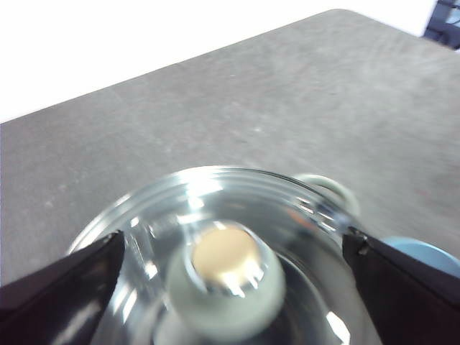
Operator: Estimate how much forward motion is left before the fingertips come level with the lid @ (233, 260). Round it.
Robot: roughly 4 centimetres
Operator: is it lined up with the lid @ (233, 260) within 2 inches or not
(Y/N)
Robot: Y
